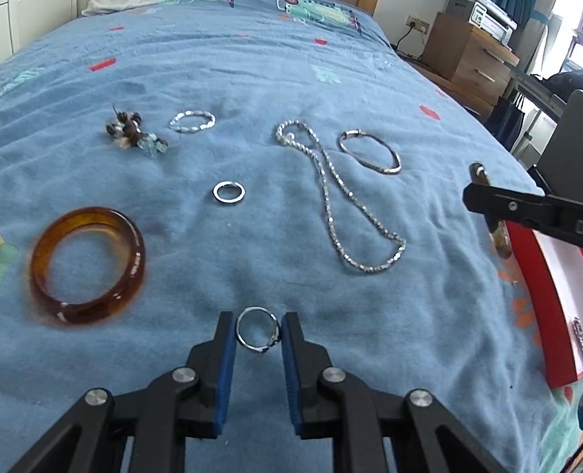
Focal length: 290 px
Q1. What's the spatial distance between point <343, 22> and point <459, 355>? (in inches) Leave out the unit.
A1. 52.2

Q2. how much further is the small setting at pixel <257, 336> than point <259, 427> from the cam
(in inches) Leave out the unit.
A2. 1.0

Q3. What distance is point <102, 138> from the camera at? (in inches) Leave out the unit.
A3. 7.7

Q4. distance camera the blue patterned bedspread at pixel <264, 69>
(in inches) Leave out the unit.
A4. 14.5

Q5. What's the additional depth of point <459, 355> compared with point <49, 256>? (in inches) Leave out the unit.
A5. 1.0

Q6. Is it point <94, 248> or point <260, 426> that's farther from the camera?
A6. point <94, 248>

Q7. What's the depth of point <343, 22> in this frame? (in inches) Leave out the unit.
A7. 39.4

